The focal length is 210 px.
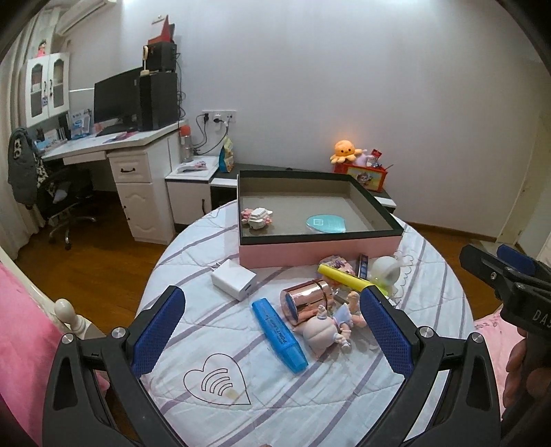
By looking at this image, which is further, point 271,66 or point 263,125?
point 263,125

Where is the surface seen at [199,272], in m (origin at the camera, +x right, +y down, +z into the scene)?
(-0.104, 0.067, 0.293)

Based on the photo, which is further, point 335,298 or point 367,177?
point 367,177

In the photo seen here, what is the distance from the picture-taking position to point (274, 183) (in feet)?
1.599

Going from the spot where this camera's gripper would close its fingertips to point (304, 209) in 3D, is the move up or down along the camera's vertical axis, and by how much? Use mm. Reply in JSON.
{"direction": "up", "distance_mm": 71}

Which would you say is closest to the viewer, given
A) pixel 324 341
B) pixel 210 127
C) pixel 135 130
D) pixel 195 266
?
pixel 324 341

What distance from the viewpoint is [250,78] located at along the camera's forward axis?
1152 mm

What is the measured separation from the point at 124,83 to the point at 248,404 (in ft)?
5.817

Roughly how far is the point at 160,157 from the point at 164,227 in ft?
1.492

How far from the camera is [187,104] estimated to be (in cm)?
126.0

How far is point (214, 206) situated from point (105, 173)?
1.384m

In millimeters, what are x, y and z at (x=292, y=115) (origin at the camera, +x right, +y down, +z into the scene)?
(150, -747, 1288)

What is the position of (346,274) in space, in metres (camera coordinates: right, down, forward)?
(0.100, 0.064, 0.264)

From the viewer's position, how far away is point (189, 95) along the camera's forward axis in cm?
122.0

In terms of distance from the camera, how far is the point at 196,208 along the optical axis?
1322 mm

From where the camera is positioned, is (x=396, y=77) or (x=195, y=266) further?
(x=396, y=77)

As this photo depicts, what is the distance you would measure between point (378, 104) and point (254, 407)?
1.641 metres

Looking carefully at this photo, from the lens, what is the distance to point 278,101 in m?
1.240

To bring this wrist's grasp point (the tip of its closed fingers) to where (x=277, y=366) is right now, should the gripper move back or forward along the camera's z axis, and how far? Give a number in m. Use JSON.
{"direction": "forward", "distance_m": 0.063}

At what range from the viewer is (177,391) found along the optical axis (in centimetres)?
15.4

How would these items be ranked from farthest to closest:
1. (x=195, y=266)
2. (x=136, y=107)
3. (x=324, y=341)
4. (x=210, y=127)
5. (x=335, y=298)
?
(x=210, y=127) → (x=136, y=107) → (x=195, y=266) → (x=335, y=298) → (x=324, y=341)

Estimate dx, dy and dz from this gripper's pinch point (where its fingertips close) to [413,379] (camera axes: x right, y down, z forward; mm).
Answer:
(44, 12, -90)

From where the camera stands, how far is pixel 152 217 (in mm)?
1194

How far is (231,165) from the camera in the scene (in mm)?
1403

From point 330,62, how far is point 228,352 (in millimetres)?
1536

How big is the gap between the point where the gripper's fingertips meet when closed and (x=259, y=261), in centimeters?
17.8

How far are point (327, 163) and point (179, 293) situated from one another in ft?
5.024
